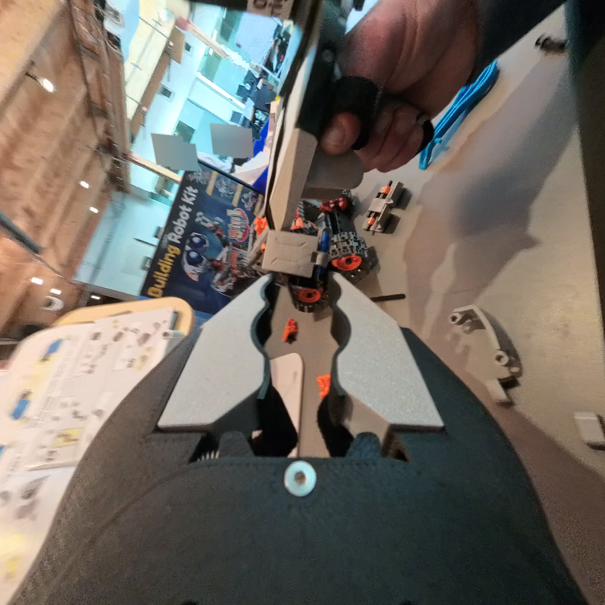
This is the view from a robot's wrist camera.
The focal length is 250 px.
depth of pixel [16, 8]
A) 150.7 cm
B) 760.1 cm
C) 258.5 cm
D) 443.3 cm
C) 258.5 cm
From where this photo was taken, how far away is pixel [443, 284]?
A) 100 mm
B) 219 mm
B) 219 mm
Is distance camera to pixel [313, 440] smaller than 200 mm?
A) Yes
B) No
B) No
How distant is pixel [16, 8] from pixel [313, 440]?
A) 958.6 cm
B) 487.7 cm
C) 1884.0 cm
B) 487.7 cm
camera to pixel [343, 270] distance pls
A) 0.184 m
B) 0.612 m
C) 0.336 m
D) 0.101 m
C) 0.336 m
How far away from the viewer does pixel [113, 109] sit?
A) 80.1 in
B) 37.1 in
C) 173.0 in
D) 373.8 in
C) 173.0 in
